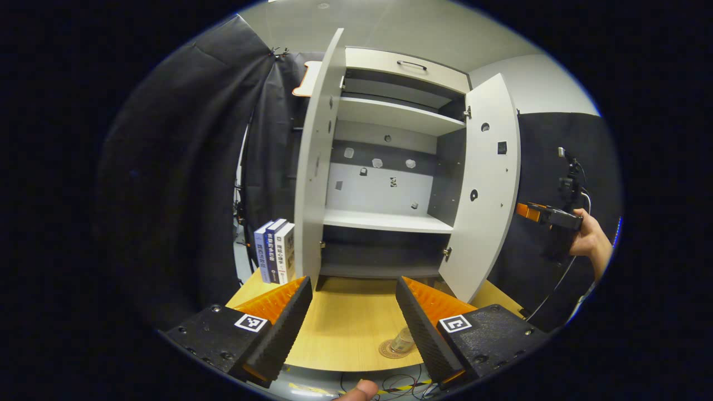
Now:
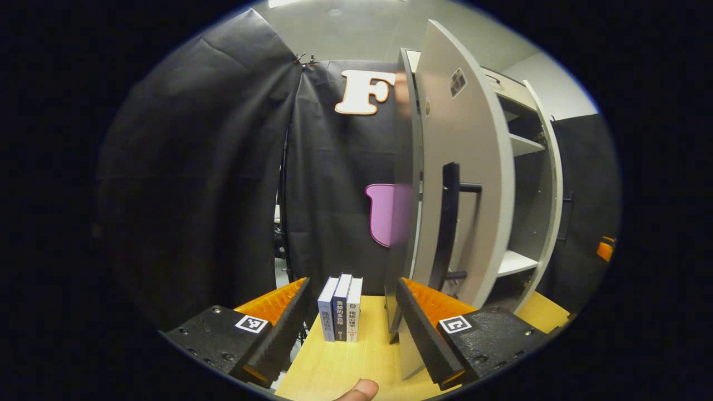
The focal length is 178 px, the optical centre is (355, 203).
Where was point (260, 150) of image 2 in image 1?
[231, 123]
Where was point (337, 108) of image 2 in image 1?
[294, 91]
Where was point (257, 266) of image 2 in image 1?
[220, 214]
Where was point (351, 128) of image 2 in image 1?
[302, 107]
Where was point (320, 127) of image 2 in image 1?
[280, 106]
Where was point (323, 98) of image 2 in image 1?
[287, 84]
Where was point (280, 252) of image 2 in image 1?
[238, 202]
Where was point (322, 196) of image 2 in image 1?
[274, 159]
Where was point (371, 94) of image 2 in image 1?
hidden
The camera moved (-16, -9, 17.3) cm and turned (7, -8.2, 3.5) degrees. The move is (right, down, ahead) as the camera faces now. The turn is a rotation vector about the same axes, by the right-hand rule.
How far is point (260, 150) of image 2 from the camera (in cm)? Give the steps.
Match in image 1: (231, 123)
Lens distortion: too large to triangulate
Estimated depth ≈ 50.9 cm
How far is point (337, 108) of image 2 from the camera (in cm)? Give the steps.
Match in image 1: (294, 91)
Lens distortion: too large to triangulate
Estimated depth ≈ 64.3 cm
